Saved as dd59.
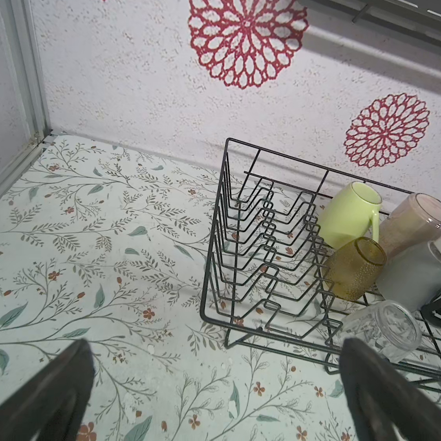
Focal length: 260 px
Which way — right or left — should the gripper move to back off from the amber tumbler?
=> left
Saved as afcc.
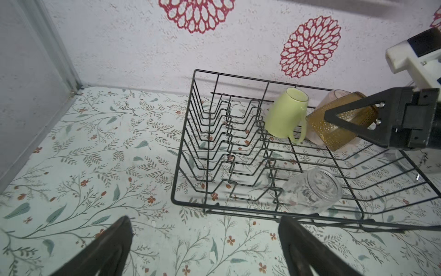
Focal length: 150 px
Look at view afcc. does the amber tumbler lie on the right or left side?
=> right
